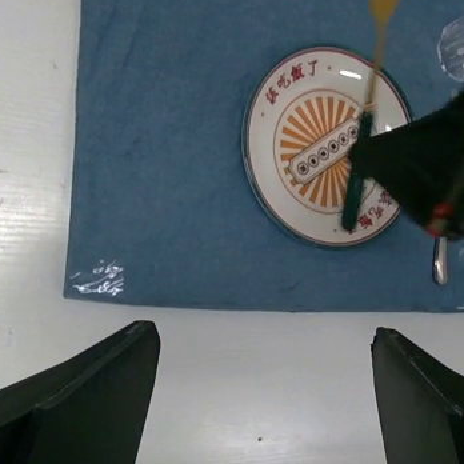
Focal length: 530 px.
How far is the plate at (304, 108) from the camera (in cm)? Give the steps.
True size ≈ 18.7 cm
Opposite edges: (295, 54), (334, 246)
Apparent size = √((334 - 295)² + (246 - 54)²) = 196 px
Depth = focal length × true size / apparent size = 530 × 18.7 / 196 = 50.6 cm
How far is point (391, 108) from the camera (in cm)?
54.7
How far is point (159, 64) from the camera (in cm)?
45.2
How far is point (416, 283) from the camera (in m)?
0.580
